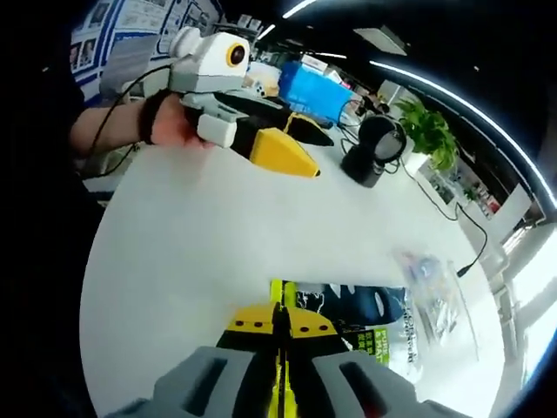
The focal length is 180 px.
distance from the point at [331, 296] to the point at [171, 171], in mm? Just the number.
=> 203
How far into the scene is the point at [333, 289], counting from the camera, in mm? Just the number.
=> 141
Can you measure the point at [404, 347] to the point at [373, 205], in mm? Just the number.
=> 226
